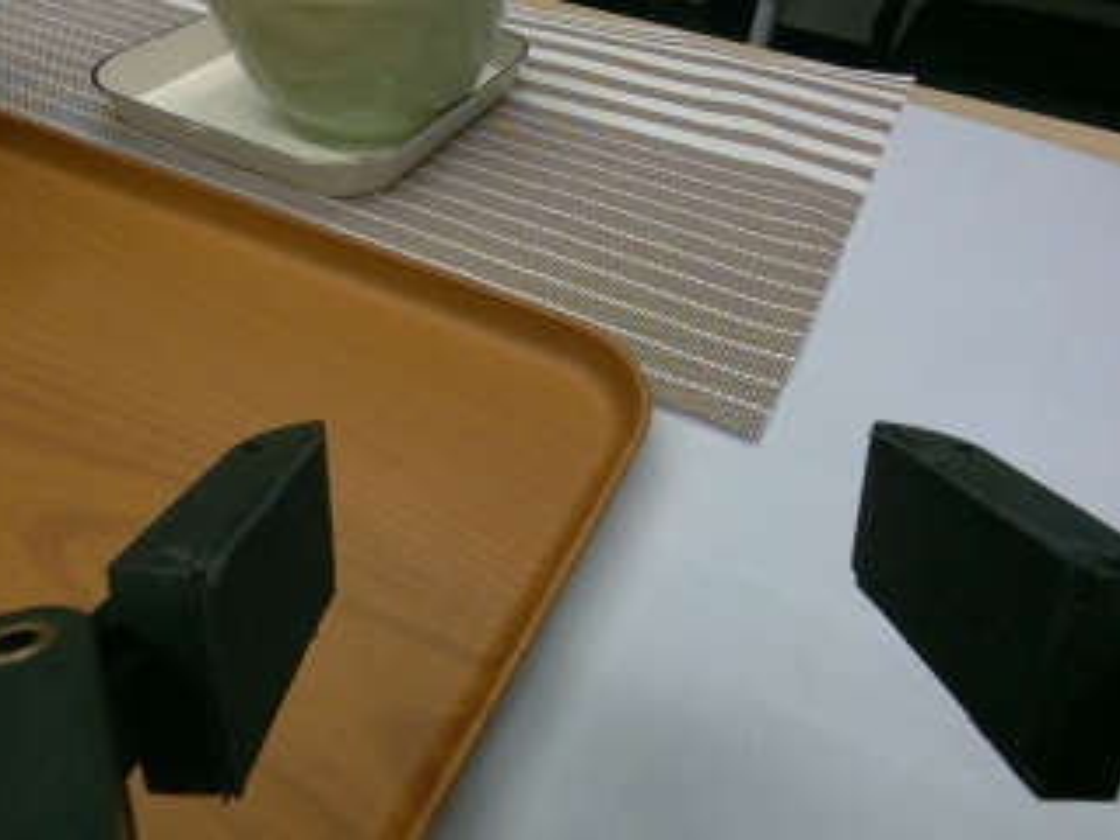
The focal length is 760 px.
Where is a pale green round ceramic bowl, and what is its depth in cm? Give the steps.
Pixel: (362, 64)
Opposite edges: (246, 71), (481, 71)
Size in pixels = 481 - 246 = 235 px
Real size ≈ 8.9 cm
Depth = focal length * real size / size in pixels = 760 * 8.9 / 235 = 28.8 cm
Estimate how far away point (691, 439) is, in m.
0.216
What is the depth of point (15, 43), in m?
0.371
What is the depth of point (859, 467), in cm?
21.1
